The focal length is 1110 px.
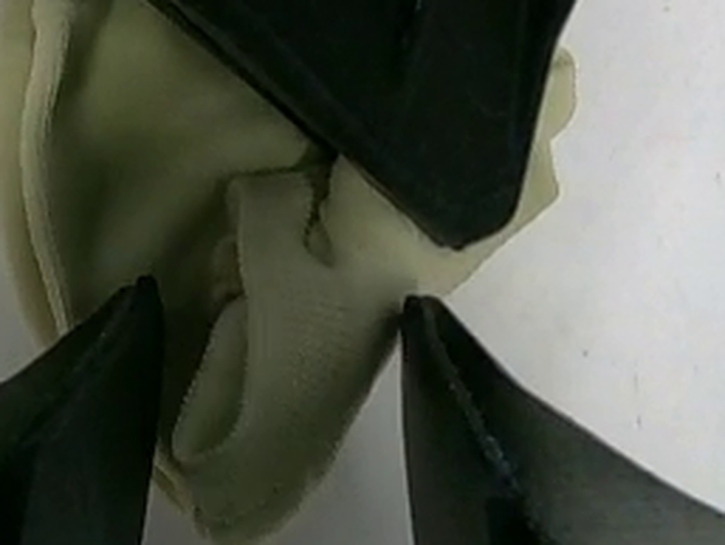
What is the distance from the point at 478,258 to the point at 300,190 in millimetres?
29

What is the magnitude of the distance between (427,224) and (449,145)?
0.045 feet

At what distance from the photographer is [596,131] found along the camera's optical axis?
0.649ft

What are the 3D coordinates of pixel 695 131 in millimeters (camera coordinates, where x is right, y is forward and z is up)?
(62, 207, 27)

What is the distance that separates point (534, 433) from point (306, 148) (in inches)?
2.71

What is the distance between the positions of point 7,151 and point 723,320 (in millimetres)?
131

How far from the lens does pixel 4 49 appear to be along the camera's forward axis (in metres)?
0.154

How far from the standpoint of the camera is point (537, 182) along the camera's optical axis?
0.527 feet

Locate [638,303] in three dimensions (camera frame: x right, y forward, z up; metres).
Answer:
(0.049, 0.200, -0.005)

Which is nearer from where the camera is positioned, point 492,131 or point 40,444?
point 40,444

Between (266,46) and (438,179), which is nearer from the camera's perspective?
(266,46)

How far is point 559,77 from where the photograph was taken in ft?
0.515

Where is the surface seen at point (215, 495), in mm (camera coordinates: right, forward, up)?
(-20, 151, -30)

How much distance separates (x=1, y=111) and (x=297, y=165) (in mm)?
43

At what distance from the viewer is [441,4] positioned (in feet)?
0.394

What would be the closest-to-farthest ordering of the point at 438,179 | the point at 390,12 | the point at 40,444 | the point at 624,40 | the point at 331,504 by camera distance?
the point at 40,444, the point at 390,12, the point at 438,179, the point at 331,504, the point at 624,40

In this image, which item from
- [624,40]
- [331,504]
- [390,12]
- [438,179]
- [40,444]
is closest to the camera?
[40,444]

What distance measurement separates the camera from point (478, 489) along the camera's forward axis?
84 mm

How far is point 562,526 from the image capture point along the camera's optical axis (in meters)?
0.076

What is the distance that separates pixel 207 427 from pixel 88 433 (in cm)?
4.6

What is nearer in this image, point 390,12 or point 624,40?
point 390,12

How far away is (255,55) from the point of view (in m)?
0.110

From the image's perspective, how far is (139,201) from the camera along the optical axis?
5.98 inches
